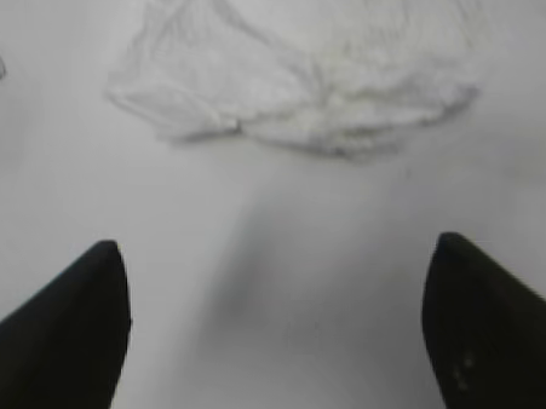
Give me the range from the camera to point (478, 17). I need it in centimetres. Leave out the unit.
19.8
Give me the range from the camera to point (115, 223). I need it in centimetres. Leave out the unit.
21.3
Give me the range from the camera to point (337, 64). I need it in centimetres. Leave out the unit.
20.2
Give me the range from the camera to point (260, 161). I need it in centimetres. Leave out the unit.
20.8
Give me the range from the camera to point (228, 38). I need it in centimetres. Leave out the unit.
18.3
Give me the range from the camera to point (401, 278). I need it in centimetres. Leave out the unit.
21.4
